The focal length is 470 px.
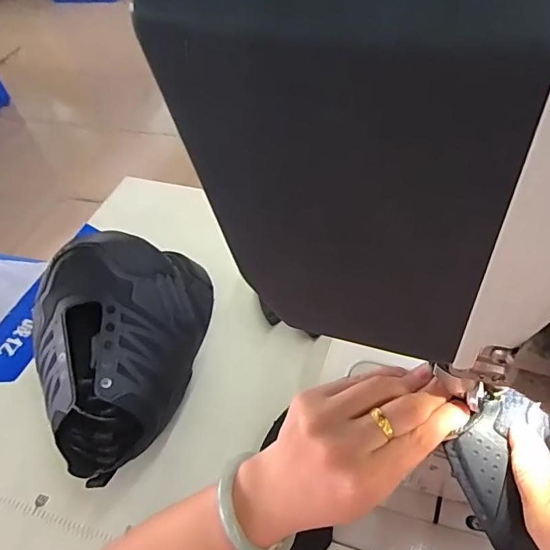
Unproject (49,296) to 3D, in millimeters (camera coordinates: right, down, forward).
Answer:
(-212, 25, 479)

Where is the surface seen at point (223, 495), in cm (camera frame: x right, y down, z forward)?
(-3.1, 13.2, 27.2)

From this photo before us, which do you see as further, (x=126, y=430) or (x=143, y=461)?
(x=143, y=461)

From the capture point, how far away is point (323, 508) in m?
0.228

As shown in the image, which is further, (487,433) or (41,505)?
(41,505)

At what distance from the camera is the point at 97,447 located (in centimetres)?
41.6

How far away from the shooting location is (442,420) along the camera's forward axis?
24.1cm

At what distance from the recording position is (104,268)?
18.60 inches

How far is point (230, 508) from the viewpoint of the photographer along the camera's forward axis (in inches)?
10.65

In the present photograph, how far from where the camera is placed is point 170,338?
475mm

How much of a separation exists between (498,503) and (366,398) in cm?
9.7

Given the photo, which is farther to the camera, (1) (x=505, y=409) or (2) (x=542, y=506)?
(1) (x=505, y=409)

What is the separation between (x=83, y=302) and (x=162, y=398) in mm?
115

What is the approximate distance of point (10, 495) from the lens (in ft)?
1.539

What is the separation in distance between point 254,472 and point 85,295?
271mm

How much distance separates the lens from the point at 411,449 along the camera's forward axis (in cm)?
22.7

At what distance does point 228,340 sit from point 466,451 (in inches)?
13.69

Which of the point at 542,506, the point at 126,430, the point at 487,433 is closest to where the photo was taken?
the point at 542,506

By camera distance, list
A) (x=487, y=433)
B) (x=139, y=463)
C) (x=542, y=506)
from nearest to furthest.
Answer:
(x=542, y=506), (x=487, y=433), (x=139, y=463)

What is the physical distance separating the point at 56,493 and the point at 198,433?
0.470ft

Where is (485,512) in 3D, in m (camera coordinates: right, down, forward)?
(0.116, 0.131, 0.235)

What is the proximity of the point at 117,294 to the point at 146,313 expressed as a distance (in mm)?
31

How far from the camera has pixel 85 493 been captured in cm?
45.1
